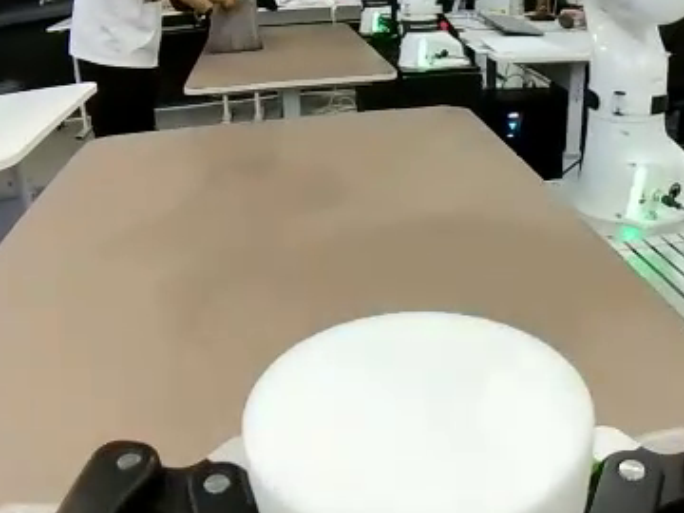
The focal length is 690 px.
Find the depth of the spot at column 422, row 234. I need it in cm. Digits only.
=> 62.5
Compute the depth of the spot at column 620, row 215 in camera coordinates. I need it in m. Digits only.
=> 0.896
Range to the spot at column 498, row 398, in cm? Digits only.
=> 10.3
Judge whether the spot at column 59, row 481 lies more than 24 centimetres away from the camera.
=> Yes.
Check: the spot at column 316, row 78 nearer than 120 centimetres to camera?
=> No.
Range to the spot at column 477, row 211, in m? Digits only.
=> 0.663
